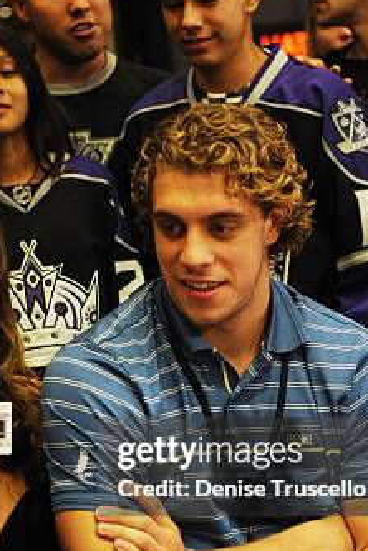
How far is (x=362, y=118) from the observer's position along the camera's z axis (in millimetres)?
2989

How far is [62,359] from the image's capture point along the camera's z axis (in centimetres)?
222

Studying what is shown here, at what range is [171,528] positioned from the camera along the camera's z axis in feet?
7.01

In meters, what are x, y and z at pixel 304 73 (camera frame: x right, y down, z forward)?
(0.27, -0.46, 3.04)

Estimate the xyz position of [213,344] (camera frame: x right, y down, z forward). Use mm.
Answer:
(49, 118, 2284)

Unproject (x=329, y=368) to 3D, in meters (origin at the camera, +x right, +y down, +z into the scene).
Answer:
(0.25, 0.16, 2.28)

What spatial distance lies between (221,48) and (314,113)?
26 cm

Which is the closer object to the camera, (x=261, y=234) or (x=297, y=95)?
(x=261, y=234)

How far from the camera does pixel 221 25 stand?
9.94 ft

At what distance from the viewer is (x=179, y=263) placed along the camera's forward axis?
7.43 feet

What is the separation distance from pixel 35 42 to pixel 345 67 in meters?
0.79

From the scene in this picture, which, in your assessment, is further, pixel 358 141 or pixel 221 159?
pixel 358 141

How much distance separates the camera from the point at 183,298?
2.27 m

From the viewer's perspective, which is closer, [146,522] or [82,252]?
[146,522]

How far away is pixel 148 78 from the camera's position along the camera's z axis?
347 cm

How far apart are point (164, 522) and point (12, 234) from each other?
3.01ft

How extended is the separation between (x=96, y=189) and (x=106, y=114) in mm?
432

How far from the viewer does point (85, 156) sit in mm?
3193

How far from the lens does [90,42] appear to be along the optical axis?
3317 mm

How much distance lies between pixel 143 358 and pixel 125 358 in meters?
0.03

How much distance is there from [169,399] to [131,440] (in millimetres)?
101
